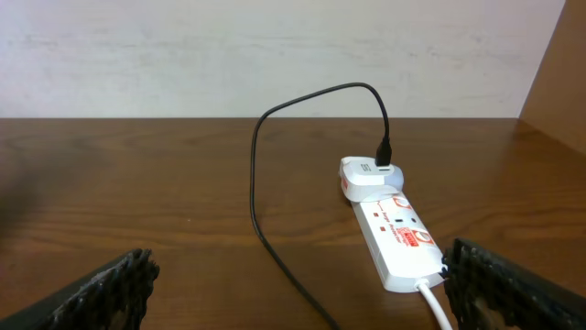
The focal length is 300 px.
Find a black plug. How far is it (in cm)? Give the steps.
Location: (383, 151)
Opposite edges: (383, 138), (383, 165)
Size in the image = 165 - 138 = 27 px
Real size ≈ 3.2 cm
Distance from the camera = focal length · real size / size in the image = 300 · 3.2 / 27 = 35.6 cm
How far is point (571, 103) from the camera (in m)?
0.537
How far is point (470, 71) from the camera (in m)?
0.595
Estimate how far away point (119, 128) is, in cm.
54.6
